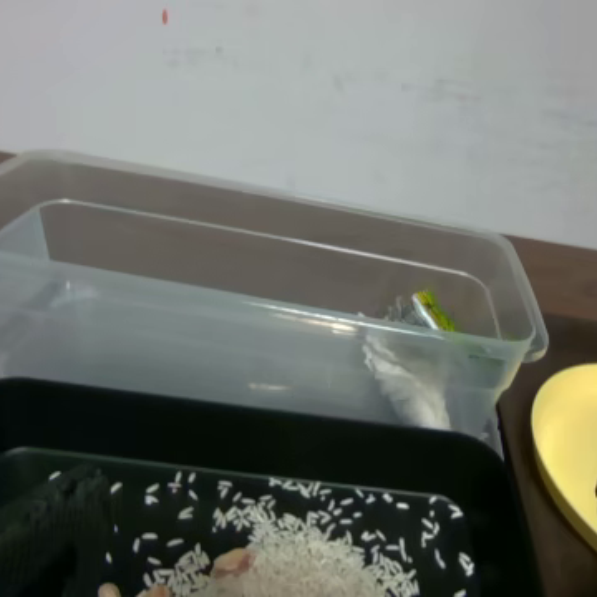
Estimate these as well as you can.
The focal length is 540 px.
[INFO] fingertips → the black tray located at x=22, y=428: 24.1 cm.
